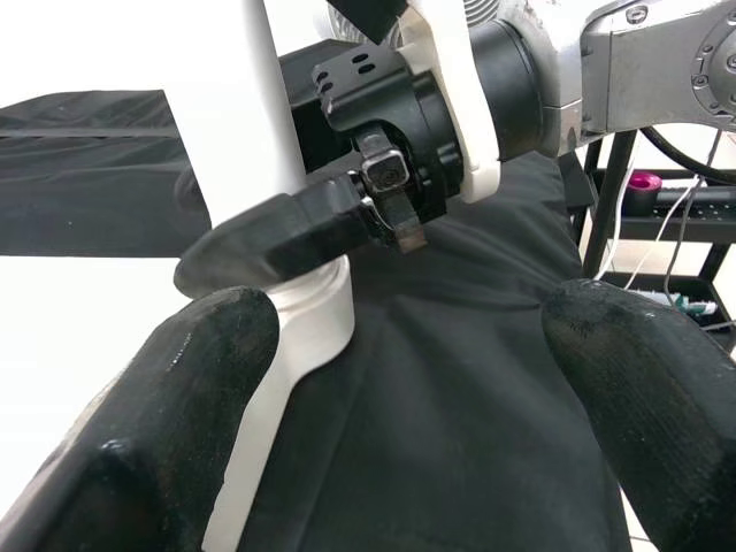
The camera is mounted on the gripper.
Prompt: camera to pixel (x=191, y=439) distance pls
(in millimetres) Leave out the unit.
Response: 63

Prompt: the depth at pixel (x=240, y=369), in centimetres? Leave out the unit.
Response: 8.2

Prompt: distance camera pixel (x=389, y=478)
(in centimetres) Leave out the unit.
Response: 15.5

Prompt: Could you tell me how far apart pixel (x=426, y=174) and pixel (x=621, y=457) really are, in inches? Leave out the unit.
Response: 3.5

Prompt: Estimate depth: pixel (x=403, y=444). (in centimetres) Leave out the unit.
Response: 16.5

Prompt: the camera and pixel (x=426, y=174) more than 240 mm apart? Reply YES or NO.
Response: NO

